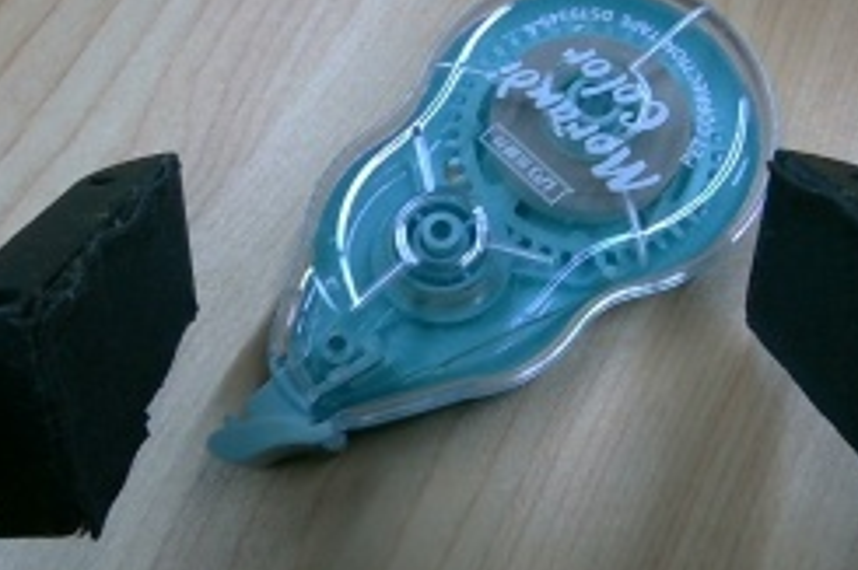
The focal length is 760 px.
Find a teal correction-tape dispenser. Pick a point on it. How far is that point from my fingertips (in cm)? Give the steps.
Where the fingertips would meet: at (454, 184), depth ≈ 10.8 cm
Teal correction-tape dispenser: at (558, 190), depth ≈ 10.5 cm
Ahead = object depth − fingertip depth = 10.5 − 10.8 = -0.3 cm
Right of the fingertips ≈ 1.4 cm
Down from the fingertips ≈ 0.1 cm
Straight-line distance = √(ahead² + right² + down²) = √((-0.3)² + 1.4² + 0.1²) = 1.4 cm
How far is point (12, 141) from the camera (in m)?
0.127
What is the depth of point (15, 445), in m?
0.066
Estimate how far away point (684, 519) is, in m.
0.098
